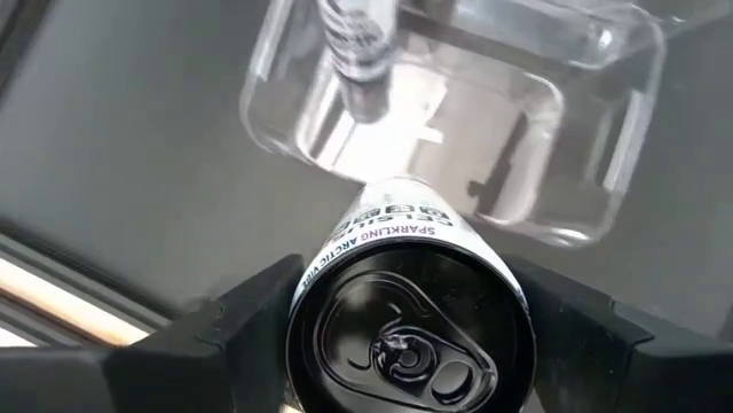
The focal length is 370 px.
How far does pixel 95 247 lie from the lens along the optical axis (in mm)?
359

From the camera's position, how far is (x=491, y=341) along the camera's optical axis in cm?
8.4

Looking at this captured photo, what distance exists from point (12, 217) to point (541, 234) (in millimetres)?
513

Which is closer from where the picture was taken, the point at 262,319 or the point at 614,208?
the point at 262,319

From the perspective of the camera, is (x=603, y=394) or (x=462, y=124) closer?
(x=603, y=394)

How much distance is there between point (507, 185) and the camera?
352 mm

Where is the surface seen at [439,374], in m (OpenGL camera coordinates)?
(0.016, -0.037, -0.084)

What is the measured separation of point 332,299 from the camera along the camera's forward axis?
8.6 centimetres

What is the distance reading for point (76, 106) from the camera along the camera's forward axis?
0.364m

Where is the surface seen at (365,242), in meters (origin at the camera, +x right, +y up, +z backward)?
(-0.001, -0.007, -0.085)

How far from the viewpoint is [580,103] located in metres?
0.352

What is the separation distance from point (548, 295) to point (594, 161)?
12.99 inches

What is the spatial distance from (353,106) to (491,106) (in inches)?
5.22

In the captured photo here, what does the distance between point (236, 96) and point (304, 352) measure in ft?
1.086

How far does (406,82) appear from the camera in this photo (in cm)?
35.6

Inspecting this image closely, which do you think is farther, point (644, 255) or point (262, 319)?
point (644, 255)

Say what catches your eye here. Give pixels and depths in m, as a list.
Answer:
- silver can (409, 325): 0.085 m

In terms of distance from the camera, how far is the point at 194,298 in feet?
1.165
